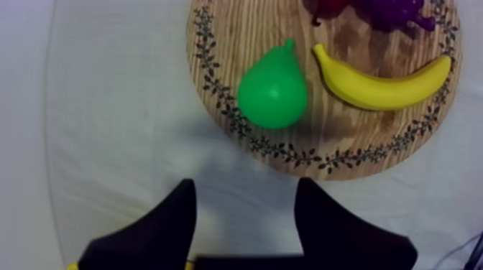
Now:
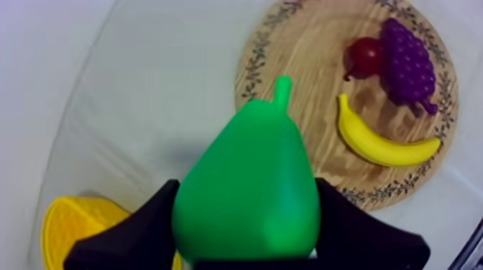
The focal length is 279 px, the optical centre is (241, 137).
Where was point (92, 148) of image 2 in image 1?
[86, 197]
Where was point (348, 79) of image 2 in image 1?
[317, 23]
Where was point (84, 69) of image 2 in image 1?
[47, 122]
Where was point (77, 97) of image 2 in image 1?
[52, 152]
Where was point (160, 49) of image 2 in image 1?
[105, 72]
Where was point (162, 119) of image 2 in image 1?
[135, 144]
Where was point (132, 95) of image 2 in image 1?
[99, 131]
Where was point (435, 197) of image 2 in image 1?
[465, 123]
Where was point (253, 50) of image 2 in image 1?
[197, 33]
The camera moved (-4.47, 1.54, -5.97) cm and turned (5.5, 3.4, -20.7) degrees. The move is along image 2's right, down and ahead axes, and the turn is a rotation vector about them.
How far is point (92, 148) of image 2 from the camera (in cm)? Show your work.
Match in image 1: (86, 197)
Lens distortion: too large to triangulate
Depth ≈ 44.1 cm
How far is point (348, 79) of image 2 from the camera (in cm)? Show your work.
Match in image 1: (317, 23)
Lens distortion: too large to triangulate
Depth ≈ 35.6 cm
